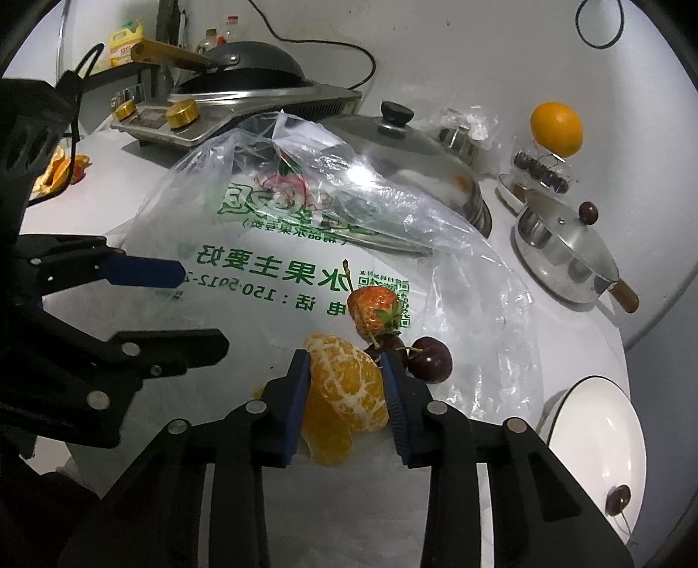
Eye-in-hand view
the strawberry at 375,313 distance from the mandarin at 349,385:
5.4 centimetres.
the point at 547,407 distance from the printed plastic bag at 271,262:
25.1 centimetres.
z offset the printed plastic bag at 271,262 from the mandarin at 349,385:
9.3 centimetres.
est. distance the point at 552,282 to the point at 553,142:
22.6 centimetres.
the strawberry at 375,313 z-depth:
15.4 centimetres.
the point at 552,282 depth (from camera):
23.5 centimetres.
